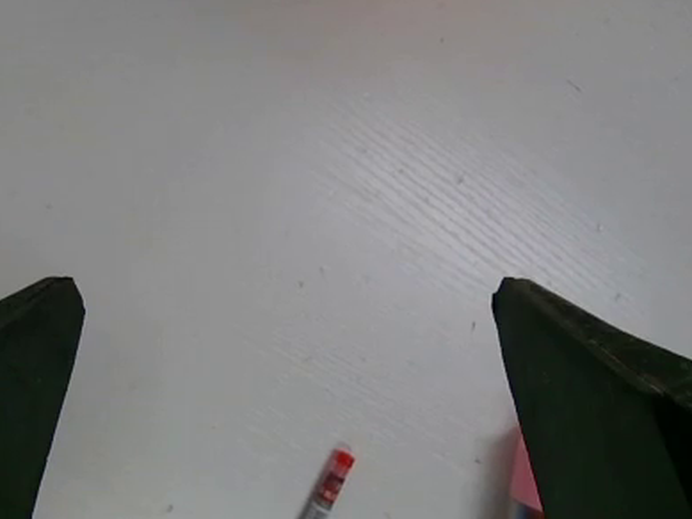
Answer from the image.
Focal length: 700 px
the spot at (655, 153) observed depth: 408 millimetres.
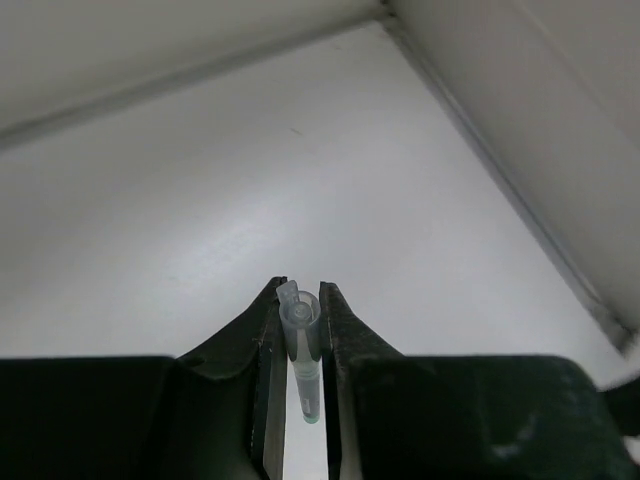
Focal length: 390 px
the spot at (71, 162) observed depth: 432 millimetres.
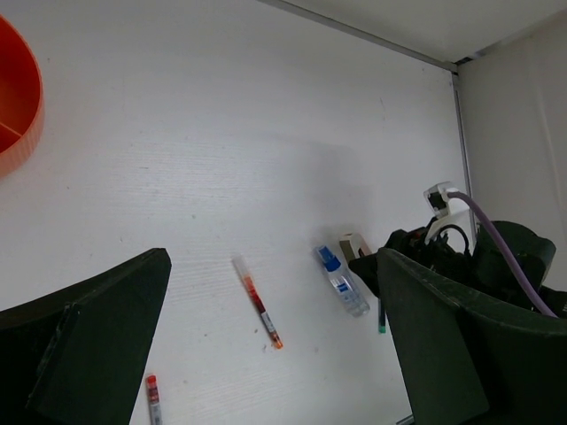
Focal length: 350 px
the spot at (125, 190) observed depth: 396 millimetres.
